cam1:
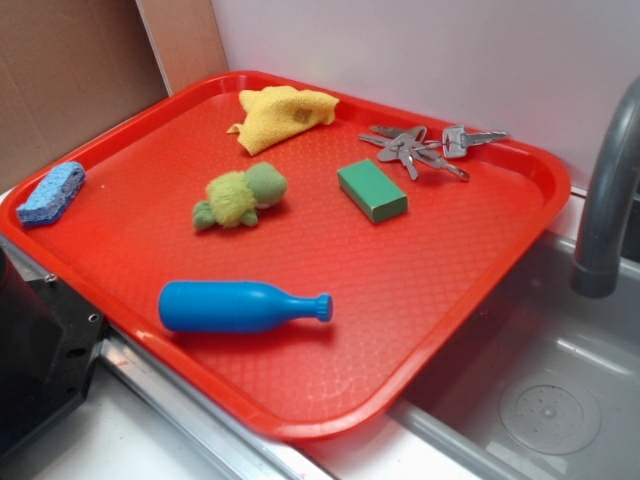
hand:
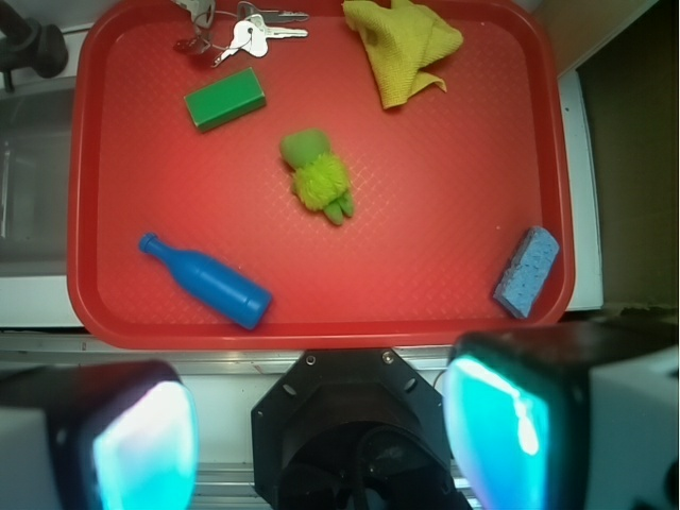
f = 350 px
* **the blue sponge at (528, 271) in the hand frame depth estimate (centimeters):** 27.0
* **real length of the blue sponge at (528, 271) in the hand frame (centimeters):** 7.1
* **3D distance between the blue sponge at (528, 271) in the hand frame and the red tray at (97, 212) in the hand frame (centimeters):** 35.4
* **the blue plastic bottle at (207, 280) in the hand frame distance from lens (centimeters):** 25.9
